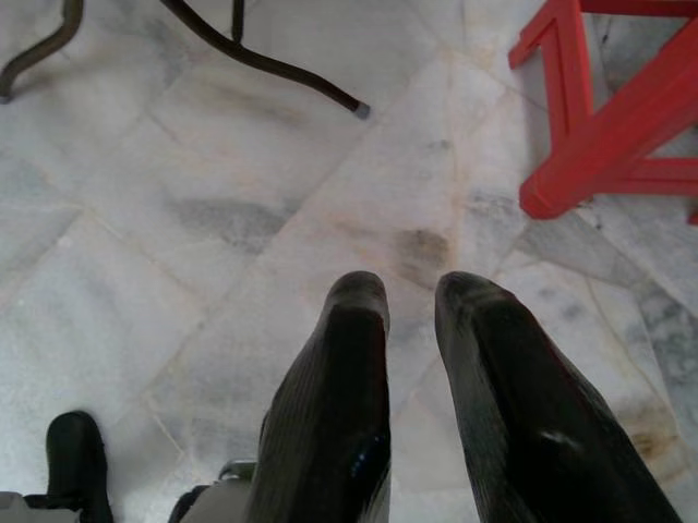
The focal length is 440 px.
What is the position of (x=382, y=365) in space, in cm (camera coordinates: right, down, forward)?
(0.5, 1.6, 6.6)

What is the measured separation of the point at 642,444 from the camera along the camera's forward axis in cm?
71.0

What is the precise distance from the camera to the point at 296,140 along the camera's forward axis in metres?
0.787

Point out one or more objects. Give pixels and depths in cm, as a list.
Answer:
- pale marble floor tiles (165, 272): 71.4 cm

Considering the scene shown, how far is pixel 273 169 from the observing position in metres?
0.770

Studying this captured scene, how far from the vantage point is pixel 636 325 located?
2.458 feet

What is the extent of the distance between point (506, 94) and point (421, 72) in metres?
0.167

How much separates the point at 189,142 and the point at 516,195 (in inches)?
23.16

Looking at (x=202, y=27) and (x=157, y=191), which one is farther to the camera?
(x=157, y=191)

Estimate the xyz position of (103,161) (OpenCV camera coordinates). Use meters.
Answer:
(-0.429, -0.168, 0.761)

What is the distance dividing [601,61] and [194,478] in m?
1.038

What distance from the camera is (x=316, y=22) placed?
0.860 m

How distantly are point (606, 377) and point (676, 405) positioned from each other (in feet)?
0.391

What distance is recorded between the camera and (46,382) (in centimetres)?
66.2

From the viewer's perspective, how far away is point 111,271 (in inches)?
27.96

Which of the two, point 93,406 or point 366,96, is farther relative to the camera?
point 366,96

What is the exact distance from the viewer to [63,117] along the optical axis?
30.90 inches

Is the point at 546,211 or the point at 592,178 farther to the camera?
the point at 546,211
